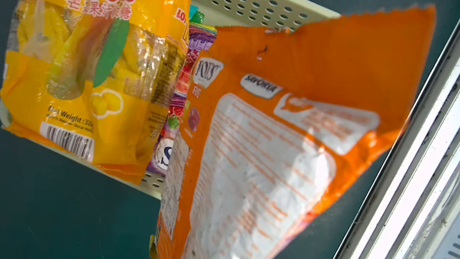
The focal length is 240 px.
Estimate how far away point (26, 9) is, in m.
0.20
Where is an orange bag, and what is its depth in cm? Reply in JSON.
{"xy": [300, 102], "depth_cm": 6.8}
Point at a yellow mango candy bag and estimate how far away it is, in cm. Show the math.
Location: (96, 53)
Opposite edges: (11, 25), (177, 76)
Size in pixels = sqrt((177 - 11)^2 + (76 - 25)^2) = 174 px
Actual size ≈ 14.1 cm
Depth = focal length * actual size / size in pixels = 240 * 14.1 / 174 = 19.4 cm
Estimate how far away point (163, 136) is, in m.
0.24
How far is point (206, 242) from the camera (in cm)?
7.7
